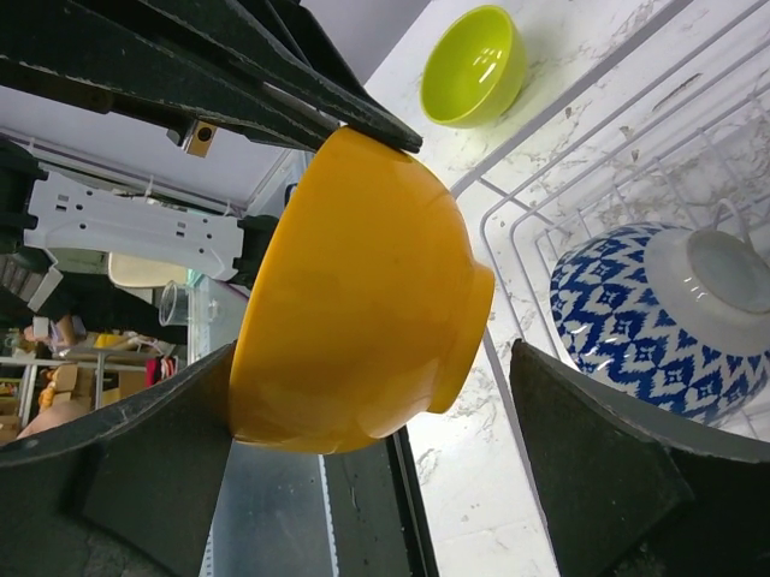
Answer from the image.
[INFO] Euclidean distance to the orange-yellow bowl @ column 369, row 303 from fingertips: 37 mm
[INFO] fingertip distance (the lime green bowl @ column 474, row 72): 417 mm
